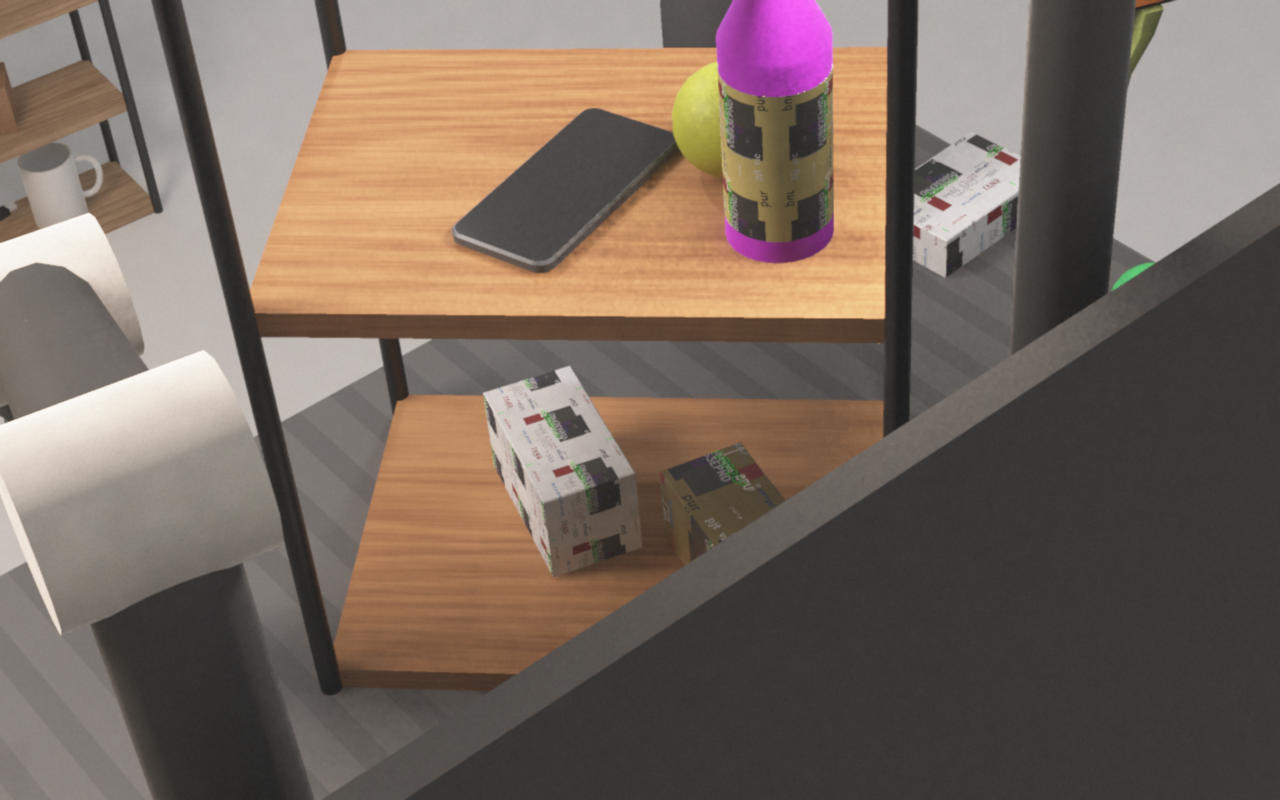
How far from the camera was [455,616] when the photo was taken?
4.770 feet

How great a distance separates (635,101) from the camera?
1.359 meters

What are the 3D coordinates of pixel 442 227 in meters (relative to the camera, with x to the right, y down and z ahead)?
(-0.115, -0.100, 1.275)

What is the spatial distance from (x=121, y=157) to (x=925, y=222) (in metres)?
2.081

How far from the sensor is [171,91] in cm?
362.3

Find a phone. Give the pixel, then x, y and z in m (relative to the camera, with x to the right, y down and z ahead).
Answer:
(565, 190), at (-0.043, -0.122, 1.280)

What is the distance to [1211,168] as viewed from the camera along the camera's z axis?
3278 millimetres

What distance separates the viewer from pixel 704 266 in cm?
123.2

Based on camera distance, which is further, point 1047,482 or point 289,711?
point 289,711

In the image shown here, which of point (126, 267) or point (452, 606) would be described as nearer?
point (452, 606)

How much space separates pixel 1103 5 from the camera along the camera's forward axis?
0.940 meters

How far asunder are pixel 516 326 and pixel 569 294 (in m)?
0.035

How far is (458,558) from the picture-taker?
1.494 m

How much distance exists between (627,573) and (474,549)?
10.9cm

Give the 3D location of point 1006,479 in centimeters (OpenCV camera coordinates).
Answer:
(15.7, 3.4, 94.2)

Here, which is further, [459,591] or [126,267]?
[126,267]

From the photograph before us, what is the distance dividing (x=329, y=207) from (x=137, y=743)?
47.8cm

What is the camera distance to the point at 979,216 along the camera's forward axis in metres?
1.709
